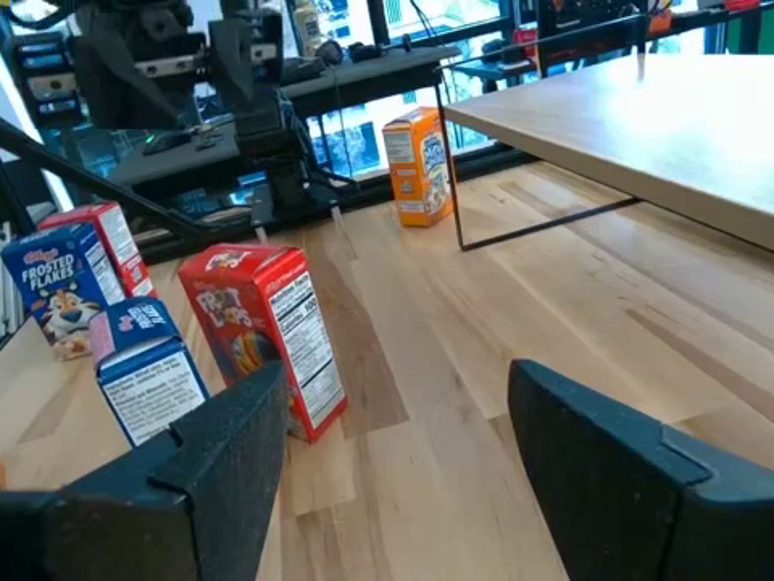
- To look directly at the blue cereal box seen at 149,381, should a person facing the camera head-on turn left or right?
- Right
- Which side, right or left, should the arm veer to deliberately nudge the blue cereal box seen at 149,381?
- Left
